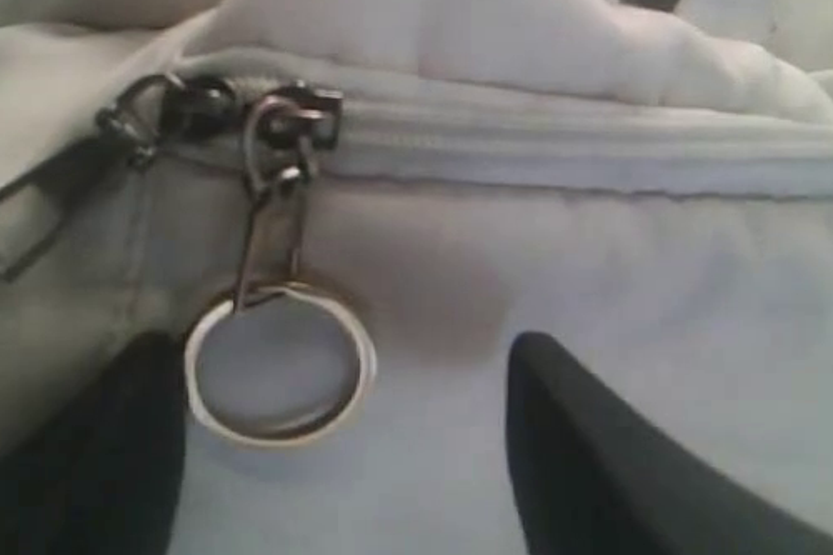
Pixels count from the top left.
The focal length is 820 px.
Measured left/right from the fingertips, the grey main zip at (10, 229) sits 4.4 cm left.
